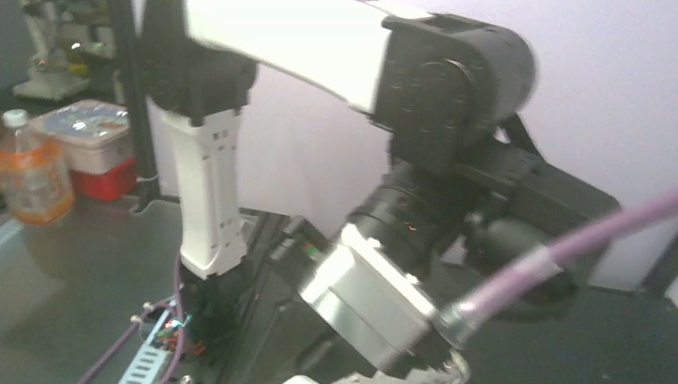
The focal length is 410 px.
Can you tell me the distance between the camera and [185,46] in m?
0.32

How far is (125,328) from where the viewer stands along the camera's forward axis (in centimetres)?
55.0

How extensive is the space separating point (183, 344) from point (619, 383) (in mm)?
605

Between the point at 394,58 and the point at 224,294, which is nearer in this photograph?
the point at 394,58

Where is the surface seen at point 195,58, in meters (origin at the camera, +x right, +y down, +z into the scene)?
(-0.117, -0.109, 0.328)

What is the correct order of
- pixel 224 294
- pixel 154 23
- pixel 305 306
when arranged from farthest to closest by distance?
pixel 224 294, pixel 154 23, pixel 305 306

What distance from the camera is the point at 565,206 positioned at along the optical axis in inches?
7.59

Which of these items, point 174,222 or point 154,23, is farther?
point 174,222

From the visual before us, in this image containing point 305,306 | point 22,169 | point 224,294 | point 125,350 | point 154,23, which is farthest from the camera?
point 22,169

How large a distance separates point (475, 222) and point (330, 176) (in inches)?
22.37

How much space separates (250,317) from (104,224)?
358mm

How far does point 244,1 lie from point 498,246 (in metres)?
0.22

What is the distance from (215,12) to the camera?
28.6cm

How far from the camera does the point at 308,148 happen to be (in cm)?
74.7

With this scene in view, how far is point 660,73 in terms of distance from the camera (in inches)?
24.49

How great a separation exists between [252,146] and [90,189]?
0.34 m

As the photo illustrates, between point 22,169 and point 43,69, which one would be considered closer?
point 22,169

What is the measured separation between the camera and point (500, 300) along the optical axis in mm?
145

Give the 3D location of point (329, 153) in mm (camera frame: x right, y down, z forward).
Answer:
(-18, -70, 747)

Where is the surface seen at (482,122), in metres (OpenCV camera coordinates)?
(0.066, -0.032, 0.190)

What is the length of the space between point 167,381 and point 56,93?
102.7 centimetres

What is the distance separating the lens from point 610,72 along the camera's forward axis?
630 millimetres

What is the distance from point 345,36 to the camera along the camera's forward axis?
0.733 feet
